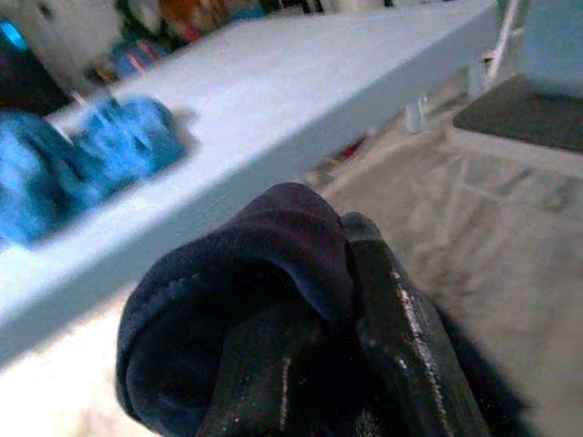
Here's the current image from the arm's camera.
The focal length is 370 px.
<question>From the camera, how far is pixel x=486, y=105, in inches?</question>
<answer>34.4</answer>
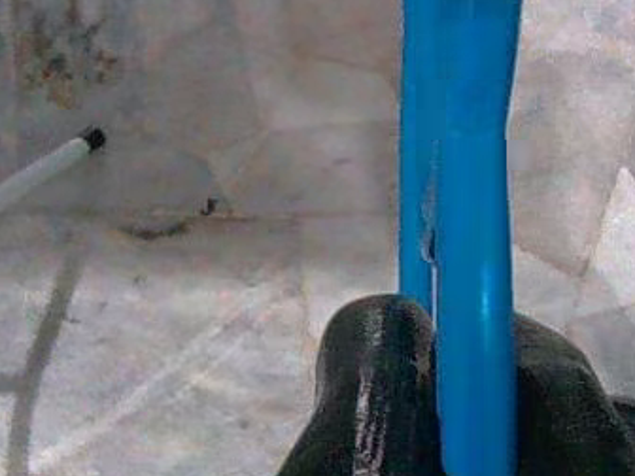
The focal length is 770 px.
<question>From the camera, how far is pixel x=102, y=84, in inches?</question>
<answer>40.6</answer>
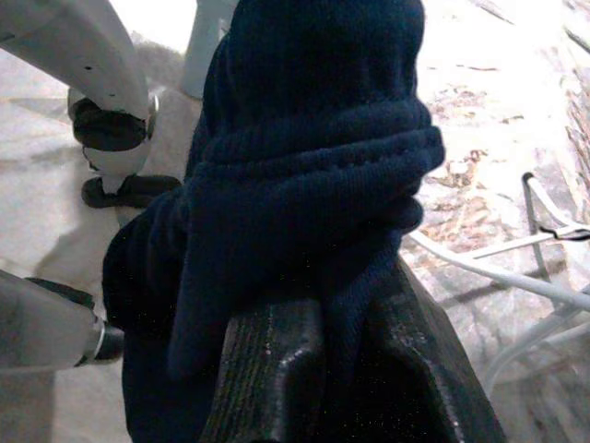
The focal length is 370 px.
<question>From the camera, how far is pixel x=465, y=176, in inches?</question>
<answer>41.3</answer>
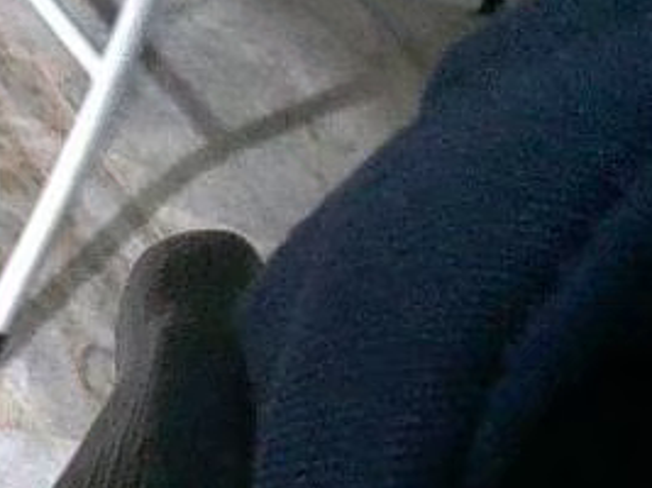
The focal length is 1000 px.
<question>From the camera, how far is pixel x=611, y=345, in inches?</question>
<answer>2.4</answer>
